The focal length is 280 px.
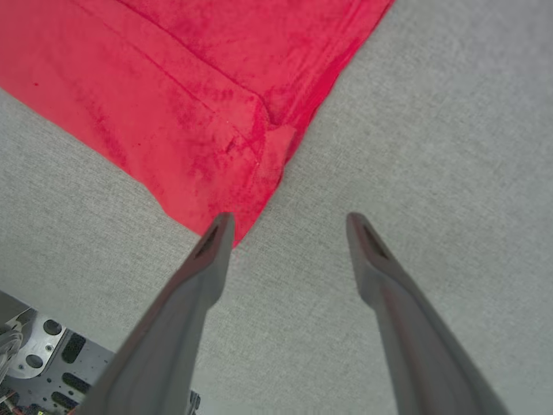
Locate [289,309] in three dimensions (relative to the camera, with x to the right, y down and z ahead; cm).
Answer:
(0.9, 6.9, 19.1)

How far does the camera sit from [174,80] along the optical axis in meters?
0.16

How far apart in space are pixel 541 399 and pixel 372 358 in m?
0.16

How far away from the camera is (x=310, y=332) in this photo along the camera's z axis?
195 millimetres

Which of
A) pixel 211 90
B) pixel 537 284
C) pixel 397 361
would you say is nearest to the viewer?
pixel 397 361

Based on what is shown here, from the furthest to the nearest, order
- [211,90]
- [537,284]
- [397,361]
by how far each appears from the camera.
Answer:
[537,284]
[211,90]
[397,361]

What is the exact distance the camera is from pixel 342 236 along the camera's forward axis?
0.18m

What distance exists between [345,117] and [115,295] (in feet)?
0.62

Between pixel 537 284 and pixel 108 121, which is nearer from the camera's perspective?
pixel 108 121

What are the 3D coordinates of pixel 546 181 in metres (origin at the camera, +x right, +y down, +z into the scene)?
(0.178, -0.017, 0.175)

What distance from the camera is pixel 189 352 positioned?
6.9 cm

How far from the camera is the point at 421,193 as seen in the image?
0.17 metres

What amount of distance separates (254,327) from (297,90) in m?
0.15

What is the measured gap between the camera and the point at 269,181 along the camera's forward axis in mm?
166

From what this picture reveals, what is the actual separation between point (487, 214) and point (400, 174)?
0.219 feet

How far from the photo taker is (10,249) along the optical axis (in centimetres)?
18.9

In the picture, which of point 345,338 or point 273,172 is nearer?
point 273,172

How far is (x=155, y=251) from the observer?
0.597ft

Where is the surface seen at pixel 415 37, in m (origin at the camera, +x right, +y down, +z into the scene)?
(0.080, -0.098, 0.156)

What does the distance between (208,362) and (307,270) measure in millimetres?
102

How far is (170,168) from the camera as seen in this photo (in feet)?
0.54

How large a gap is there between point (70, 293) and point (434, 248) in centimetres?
24.8
